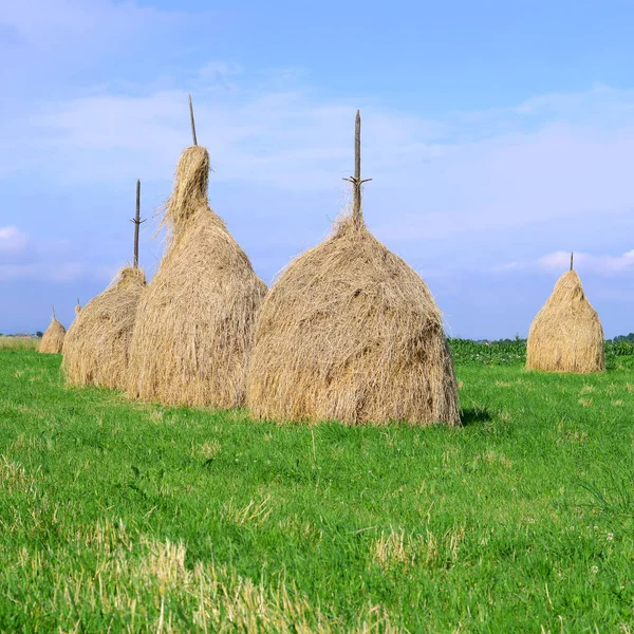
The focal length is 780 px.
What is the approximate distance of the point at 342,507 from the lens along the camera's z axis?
21.5 feet

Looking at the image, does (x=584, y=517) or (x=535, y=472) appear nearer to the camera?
(x=584, y=517)

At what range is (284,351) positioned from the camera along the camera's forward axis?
11.2 m

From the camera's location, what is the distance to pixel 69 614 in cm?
409

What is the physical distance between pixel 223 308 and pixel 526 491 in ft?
25.8

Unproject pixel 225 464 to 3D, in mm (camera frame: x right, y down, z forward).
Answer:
(-978, 1577, 8359)

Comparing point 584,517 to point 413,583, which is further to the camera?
point 584,517

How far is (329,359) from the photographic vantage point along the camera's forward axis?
427 inches

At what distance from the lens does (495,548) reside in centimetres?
539

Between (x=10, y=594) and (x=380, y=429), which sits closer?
(x=10, y=594)

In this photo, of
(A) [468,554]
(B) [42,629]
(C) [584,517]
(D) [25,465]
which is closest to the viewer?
(B) [42,629]

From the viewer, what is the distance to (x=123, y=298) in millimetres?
18609

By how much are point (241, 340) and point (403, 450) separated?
222 inches

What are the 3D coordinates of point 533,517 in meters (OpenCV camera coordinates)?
(1.76, 1.63, 6.38)

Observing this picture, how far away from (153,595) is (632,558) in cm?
315

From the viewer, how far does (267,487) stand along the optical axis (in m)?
7.33

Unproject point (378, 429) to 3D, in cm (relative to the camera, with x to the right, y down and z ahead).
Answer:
(83, 150, 1045)

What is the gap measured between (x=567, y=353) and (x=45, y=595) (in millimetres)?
23008

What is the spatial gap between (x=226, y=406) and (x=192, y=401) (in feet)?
2.21

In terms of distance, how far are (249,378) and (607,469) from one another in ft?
17.8

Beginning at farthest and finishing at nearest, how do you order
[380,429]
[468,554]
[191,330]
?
[191,330] > [380,429] > [468,554]

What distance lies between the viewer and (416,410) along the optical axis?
36.1 ft

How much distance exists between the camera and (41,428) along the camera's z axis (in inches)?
429
